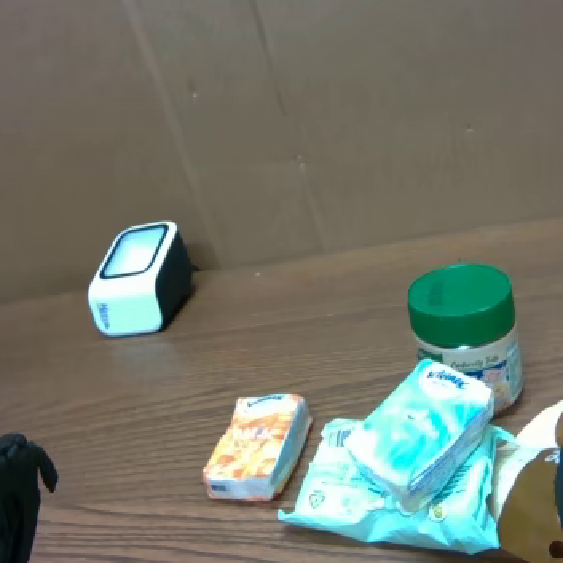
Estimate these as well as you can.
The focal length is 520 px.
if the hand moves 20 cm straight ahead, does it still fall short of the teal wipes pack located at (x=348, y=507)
no
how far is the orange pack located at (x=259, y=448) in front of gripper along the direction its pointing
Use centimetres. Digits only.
18.3
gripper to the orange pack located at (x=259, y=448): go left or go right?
left
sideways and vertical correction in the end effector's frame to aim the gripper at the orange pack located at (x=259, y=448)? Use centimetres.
left: 3.3, then down: 16.9
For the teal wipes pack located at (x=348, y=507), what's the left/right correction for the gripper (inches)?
right: 0.8
